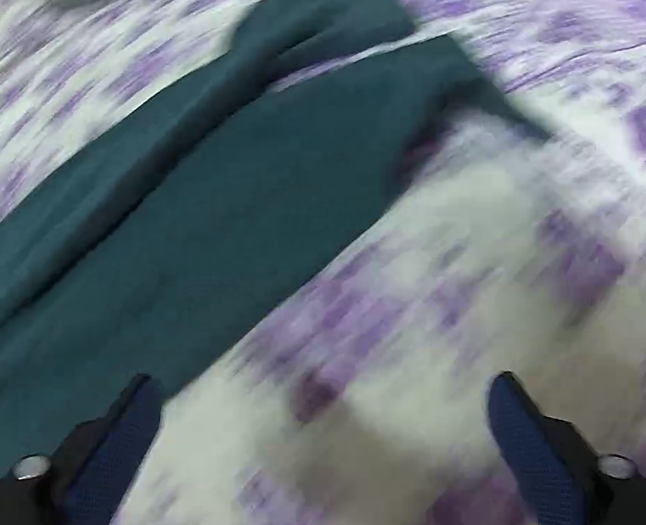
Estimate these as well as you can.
Point (522,101) appears at a camera distance of 196 millimeters.
Point (468,128) appears at a camera distance of 199 millimeters.
Point (642,270) appears at a camera distance of 141 millimeters.
Point (189,511) appears at a camera distance of 154 millimeters.
Point (573,307) appears at a camera distance of 146 millimeters.
Point (611,354) appears at a camera distance of 133 millimeters.
Point (622,385) has a depth from the camera of 126 millimeters.
